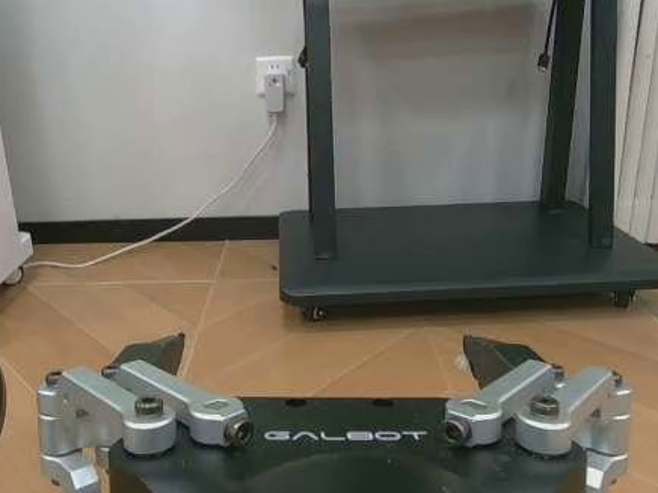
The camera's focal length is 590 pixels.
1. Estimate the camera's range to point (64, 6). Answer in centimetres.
Roughly 124.3 cm
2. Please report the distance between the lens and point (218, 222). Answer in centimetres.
Roughly 143.9 cm
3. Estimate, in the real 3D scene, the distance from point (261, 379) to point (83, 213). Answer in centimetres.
Roughly 77.2 cm
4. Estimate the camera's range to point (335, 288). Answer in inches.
Roughly 39.5 in
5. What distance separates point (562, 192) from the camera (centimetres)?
Roughly 132.6 cm
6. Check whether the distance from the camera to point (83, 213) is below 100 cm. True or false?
False
